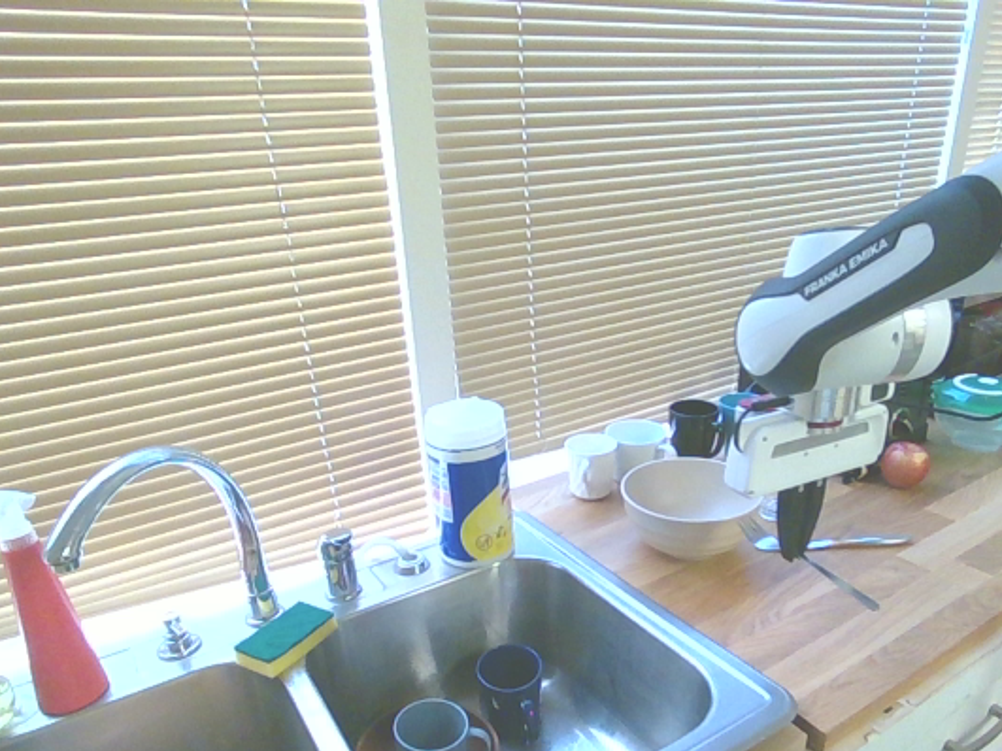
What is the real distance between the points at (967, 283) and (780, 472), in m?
0.316
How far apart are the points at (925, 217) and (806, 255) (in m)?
0.230
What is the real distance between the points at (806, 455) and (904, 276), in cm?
31.0
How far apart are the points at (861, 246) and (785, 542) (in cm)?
40.2
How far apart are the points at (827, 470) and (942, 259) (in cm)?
36.3
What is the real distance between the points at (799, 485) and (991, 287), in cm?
34.9
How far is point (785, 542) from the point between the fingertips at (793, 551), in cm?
1.7
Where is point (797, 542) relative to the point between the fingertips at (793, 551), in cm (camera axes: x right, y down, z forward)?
-0.4, -1.3, -2.0
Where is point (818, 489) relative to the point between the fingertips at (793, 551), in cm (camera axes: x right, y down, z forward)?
1.4, -7.2, -3.3
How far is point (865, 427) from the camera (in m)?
0.808
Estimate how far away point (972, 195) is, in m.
0.460
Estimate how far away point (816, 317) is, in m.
0.575
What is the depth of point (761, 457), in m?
0.748
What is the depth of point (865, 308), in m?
0.531
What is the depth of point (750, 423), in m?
0.747
